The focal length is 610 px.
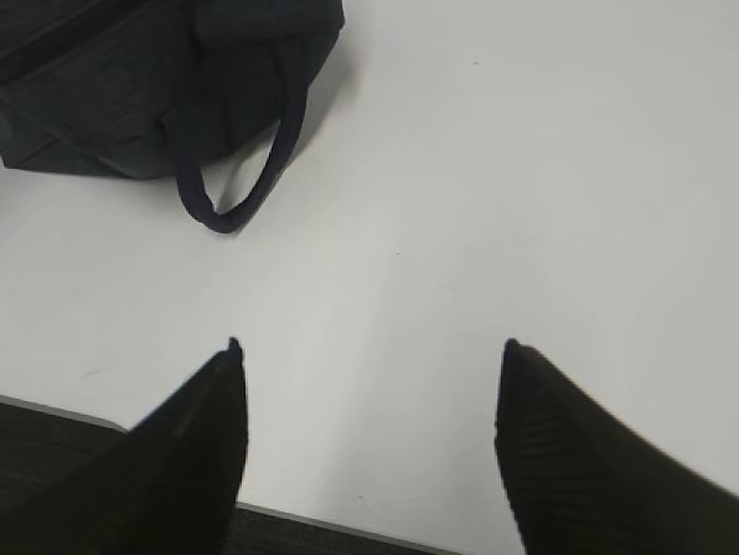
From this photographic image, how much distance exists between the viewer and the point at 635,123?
48.8 cm

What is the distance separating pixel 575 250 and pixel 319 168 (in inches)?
7.53

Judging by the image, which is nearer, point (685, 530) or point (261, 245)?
point (685, 530)

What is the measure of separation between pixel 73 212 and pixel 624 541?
0.42 m

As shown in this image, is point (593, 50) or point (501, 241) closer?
point (501, 241)

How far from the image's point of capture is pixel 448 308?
388mm

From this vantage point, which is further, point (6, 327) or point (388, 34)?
point (388, 34)

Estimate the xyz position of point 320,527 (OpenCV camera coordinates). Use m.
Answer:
(-0.025, 0.130, 0.323)

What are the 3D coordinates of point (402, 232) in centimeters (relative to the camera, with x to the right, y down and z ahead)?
(2.3, -3.1, 41.8)

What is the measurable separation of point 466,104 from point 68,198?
30.4 centimetres

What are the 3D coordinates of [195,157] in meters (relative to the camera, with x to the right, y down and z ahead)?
(-0.107, -0.074, 0.374)

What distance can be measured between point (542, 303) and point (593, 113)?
0.19 m

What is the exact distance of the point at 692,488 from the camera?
2.90 inches

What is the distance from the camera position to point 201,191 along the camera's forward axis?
385 mm

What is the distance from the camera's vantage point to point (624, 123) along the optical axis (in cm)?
48.7

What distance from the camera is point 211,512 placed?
9.7cm

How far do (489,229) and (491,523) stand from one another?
19.2 cm

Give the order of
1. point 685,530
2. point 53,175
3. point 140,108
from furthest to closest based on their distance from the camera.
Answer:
point 53,175
point 140,108
point 685,530

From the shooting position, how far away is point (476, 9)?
559 mm

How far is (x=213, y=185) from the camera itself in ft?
1.41

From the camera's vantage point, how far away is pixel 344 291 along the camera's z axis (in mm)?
391

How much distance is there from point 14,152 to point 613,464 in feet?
1.50

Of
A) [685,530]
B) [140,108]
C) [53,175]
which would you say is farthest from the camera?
[53,175]
